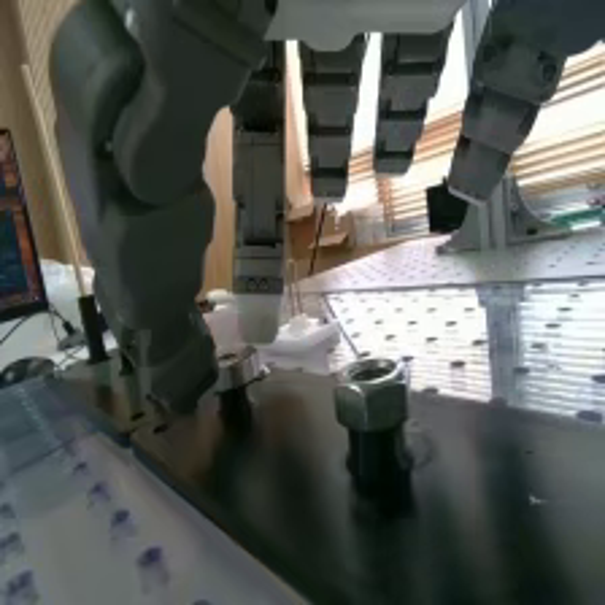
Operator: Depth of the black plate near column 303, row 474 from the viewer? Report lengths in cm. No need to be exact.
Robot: 10
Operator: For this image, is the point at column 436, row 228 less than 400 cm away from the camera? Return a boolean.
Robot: True
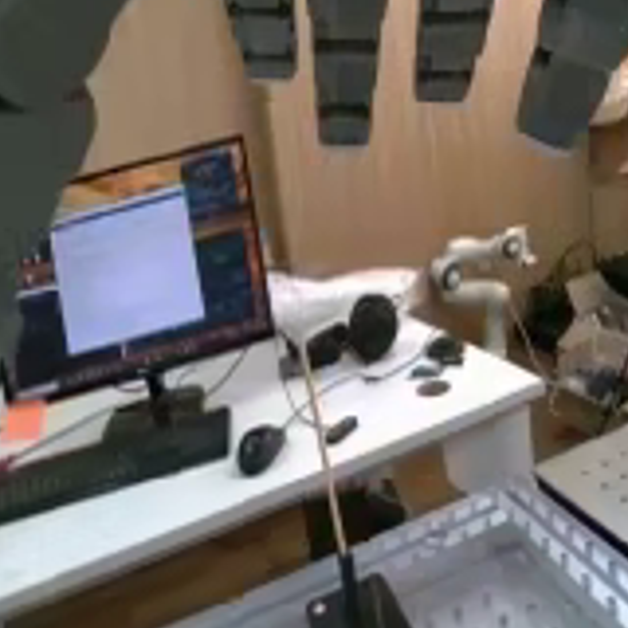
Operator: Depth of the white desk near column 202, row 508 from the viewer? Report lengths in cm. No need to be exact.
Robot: 78
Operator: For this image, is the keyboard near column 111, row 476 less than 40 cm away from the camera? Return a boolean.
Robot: False
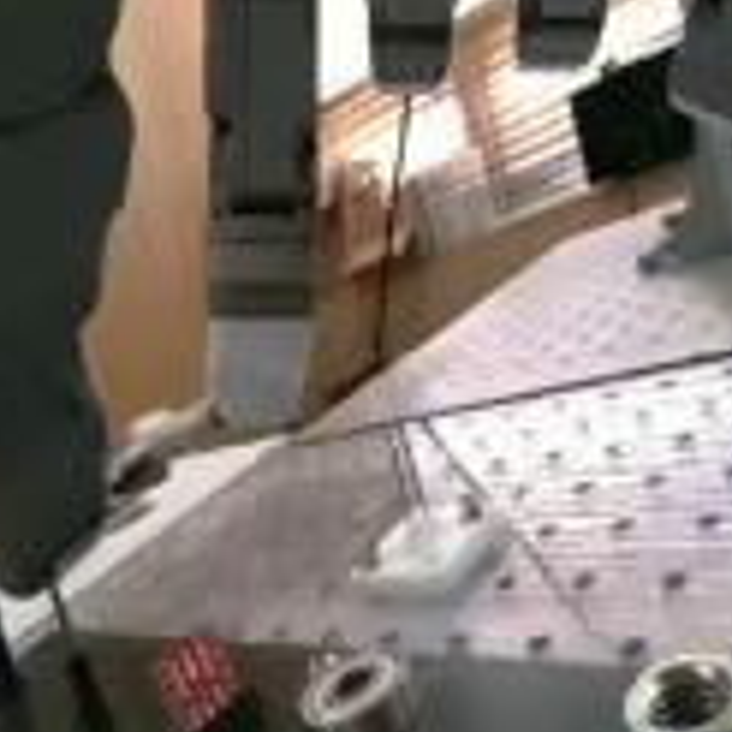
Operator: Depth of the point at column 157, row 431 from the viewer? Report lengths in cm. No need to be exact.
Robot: 273
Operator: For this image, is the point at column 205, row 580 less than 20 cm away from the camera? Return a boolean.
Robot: False
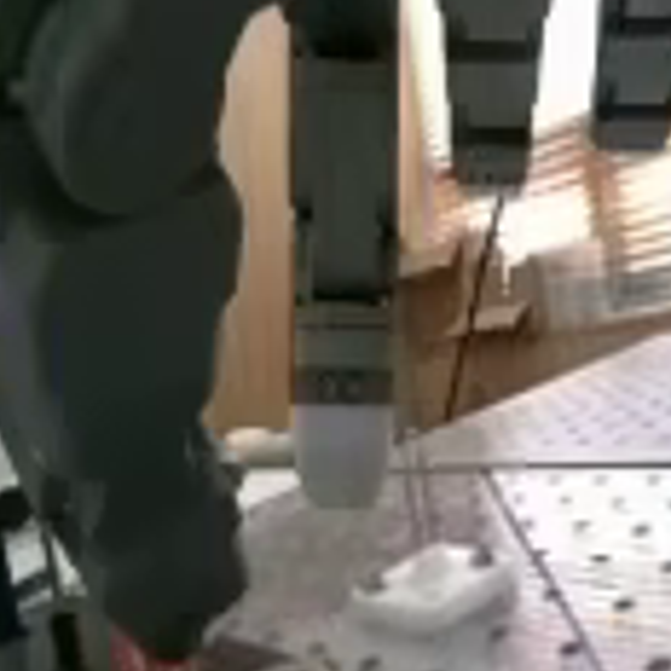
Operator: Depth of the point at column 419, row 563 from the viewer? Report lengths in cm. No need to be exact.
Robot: 24
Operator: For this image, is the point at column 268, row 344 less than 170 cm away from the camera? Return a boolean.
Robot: False
